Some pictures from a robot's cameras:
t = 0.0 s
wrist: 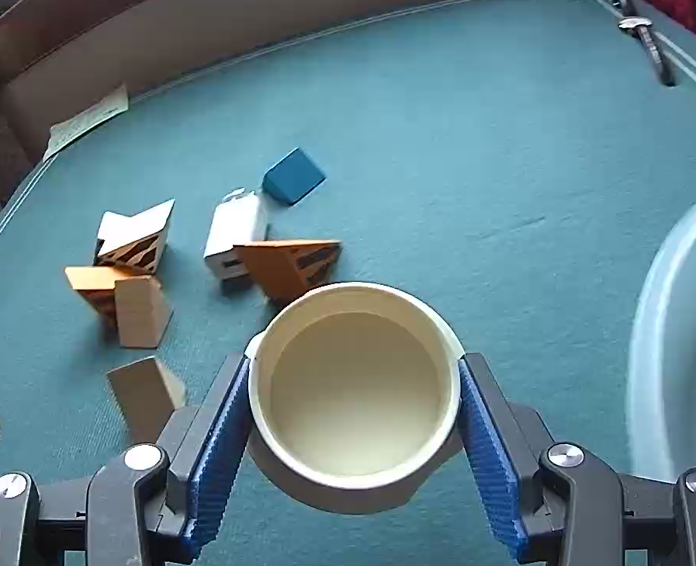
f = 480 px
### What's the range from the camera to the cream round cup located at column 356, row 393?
0.113 meters.

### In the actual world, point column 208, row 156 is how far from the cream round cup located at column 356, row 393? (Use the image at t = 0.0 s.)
0.319 meters.

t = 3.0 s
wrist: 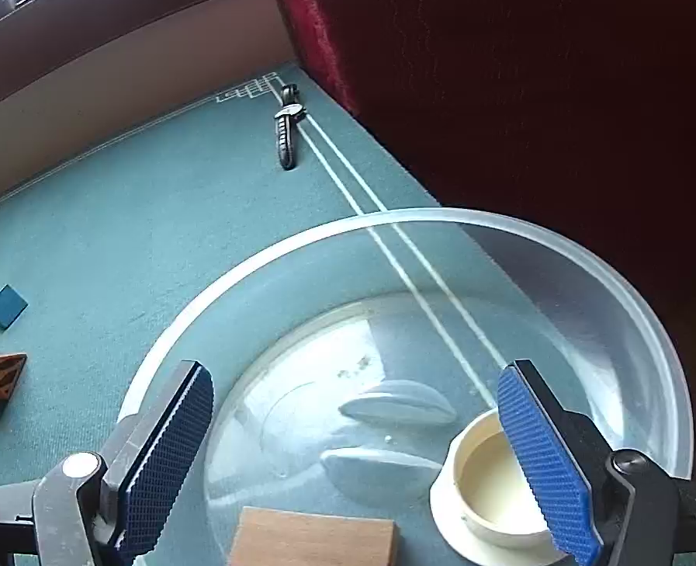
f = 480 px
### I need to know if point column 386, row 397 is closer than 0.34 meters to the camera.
Yes.

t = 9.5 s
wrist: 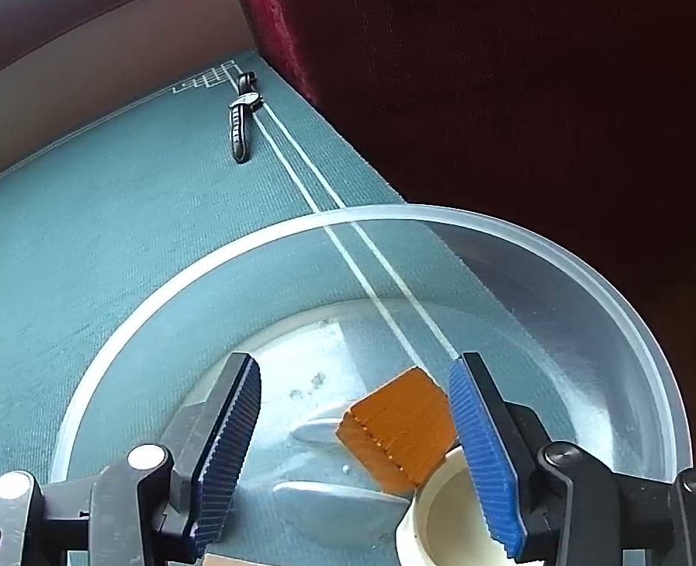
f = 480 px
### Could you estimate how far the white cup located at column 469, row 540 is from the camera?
0.128 meters.

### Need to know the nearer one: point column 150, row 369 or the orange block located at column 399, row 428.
The orange block located at column 399, row 428.

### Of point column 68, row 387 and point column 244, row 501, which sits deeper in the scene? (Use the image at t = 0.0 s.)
Point column 68, row 387.

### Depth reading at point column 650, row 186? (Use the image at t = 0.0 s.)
0.209 meters.

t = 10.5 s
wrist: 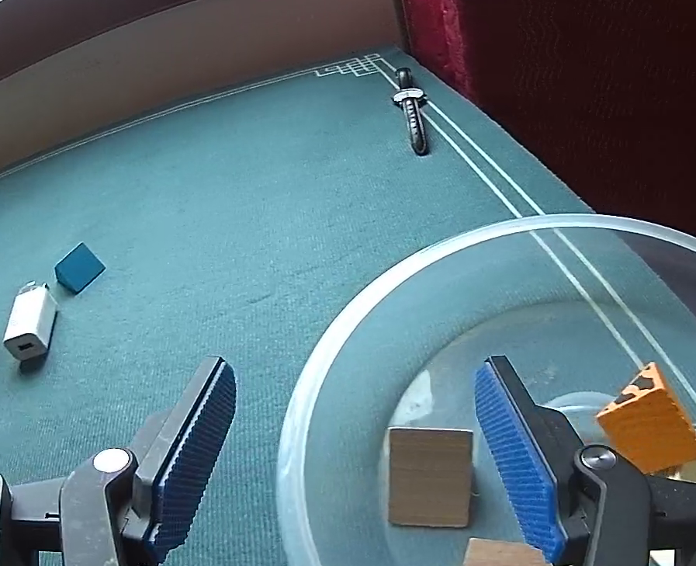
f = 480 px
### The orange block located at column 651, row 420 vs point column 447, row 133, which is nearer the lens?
The orange block located at column 651, row 420.

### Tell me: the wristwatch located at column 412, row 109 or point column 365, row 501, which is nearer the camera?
Point column 365, row 501.

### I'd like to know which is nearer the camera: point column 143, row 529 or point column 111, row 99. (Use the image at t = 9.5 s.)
Point column 143, row 529.

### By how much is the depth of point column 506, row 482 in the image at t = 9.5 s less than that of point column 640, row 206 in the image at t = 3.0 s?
0.584 meters.

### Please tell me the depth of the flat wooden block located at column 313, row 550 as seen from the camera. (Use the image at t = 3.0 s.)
0.150 meters.

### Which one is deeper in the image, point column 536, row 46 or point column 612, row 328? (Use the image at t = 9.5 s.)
Point column 536, row 46.

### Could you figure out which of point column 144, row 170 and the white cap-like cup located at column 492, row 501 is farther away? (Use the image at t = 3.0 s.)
Point column 144, row 170.

